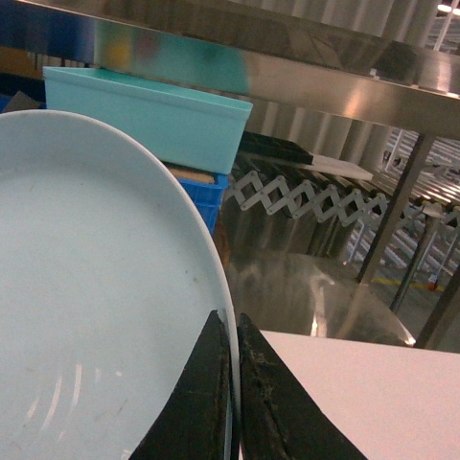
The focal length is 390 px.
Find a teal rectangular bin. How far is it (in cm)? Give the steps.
Location: (191, 128)
Opposite edges: (46, 95), (239, 139)
Span in pixels = sqrt((239 - 46)^2 + (139 - 95)^2) = 198 px
Actual span ≈ 30.3 cm
Depth = focal length * actual span / span in pixels = 390 * 30.3 / 198 = 59.7 cm
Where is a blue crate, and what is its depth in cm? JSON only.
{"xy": [206, 195], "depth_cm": 55.5}
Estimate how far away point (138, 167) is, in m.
0.118
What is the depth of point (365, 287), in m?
1.474
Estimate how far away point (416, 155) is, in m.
1.259
